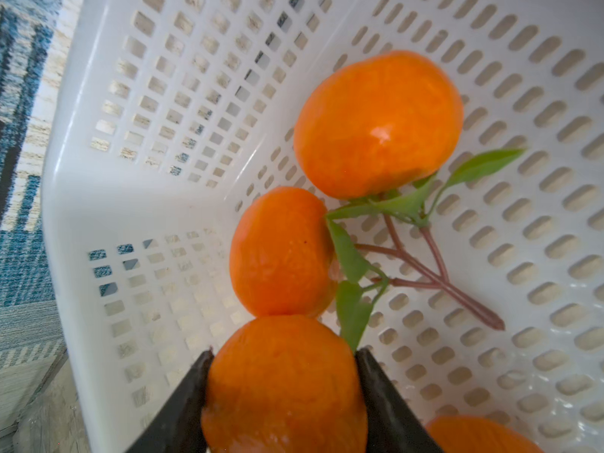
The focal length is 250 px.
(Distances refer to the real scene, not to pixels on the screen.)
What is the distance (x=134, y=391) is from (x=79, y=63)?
0.139 meters

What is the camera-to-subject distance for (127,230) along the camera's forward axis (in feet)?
0.470

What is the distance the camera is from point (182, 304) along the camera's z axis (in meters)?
0.139

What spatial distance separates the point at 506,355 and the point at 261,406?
11.2 cm

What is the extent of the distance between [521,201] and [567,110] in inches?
1.43

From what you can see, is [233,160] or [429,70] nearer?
[429,70]

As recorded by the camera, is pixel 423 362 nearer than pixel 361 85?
No

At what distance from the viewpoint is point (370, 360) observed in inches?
3.54

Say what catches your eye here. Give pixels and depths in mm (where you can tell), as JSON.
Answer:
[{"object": "held orange", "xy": [284, 391]}, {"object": "white perforated basket", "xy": [112, 204], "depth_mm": 144}]

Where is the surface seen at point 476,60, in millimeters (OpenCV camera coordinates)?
(80, -72, 124)

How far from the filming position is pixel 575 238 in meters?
0.110

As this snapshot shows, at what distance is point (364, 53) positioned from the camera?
0.482ft

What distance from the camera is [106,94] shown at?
118 mm

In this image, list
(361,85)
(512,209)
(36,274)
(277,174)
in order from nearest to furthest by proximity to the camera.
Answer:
1. (361,85)
2. (512,209)
3. (277,174)
4. (36,274)

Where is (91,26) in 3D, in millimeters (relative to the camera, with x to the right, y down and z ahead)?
(-91, -80, 102)

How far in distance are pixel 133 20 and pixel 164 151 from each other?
6.3 centimetres

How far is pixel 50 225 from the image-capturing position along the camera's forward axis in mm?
126

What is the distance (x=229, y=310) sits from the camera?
153 millimetres
